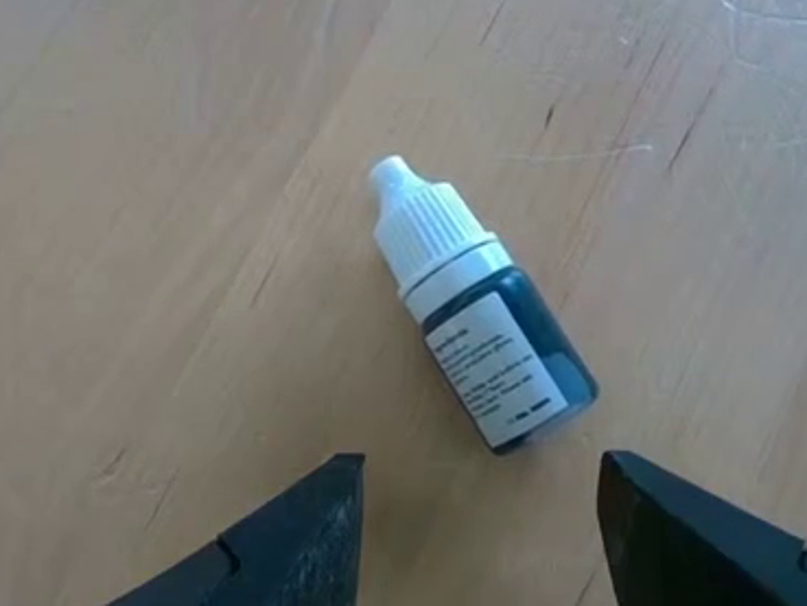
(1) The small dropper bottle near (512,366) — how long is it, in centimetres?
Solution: 5.2 cm
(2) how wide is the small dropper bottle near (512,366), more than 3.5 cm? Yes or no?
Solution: no
